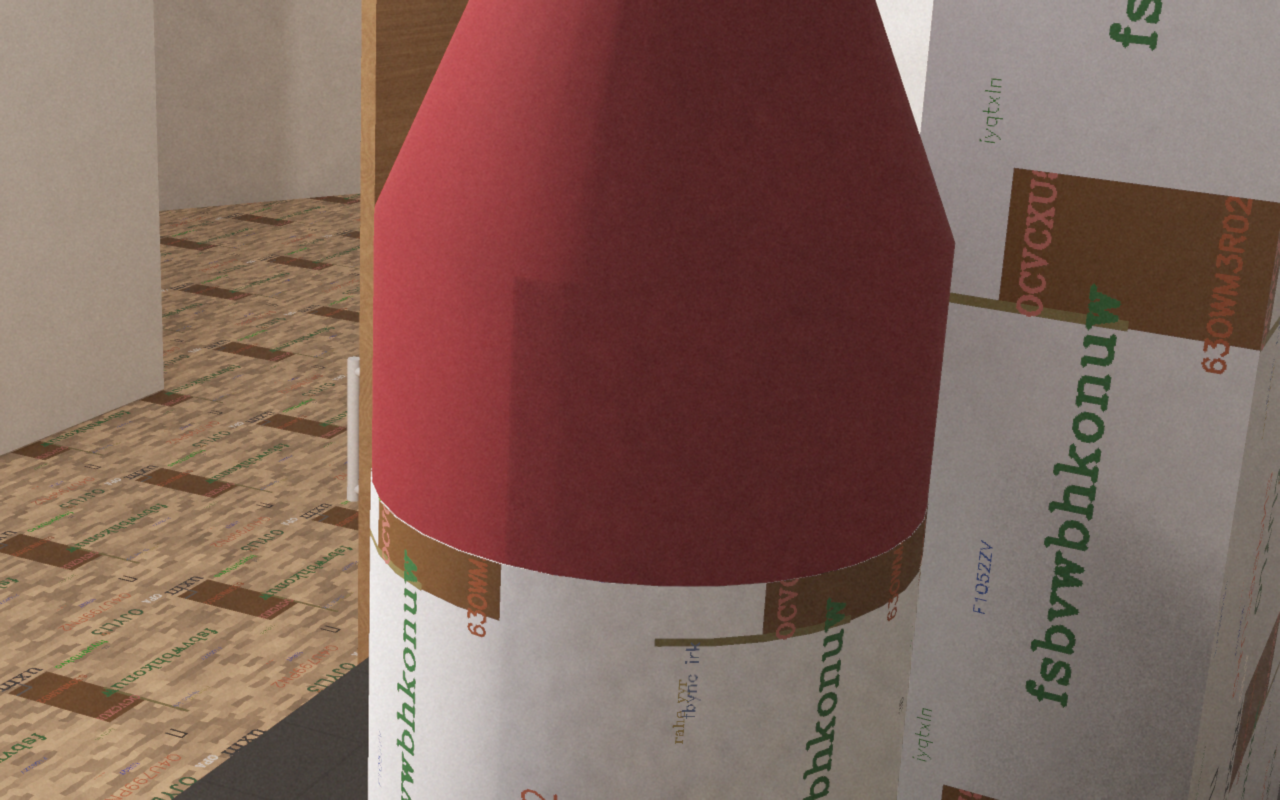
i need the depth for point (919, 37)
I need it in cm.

61.4 centimetres

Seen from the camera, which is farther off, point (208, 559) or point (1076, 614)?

point (208, 559)

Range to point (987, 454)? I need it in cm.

28.1 centimetres

